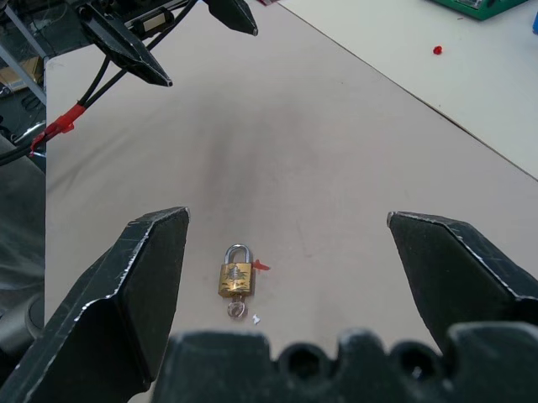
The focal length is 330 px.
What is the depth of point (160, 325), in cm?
7.3
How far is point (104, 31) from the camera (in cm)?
21.0
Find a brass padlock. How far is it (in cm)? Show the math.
Location: (236, 283)
Edges: (220, 279), (253, 282)
Apparent size = √((253 − 220)² + (282 − 279)²) = 33 px
Real size ≈ 2.4 cm
Distance from the camera = focal length × real size ÷ apparent size = 330 × 2.4 ÷ 33 = 24.0 cm
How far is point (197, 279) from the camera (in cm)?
24.9
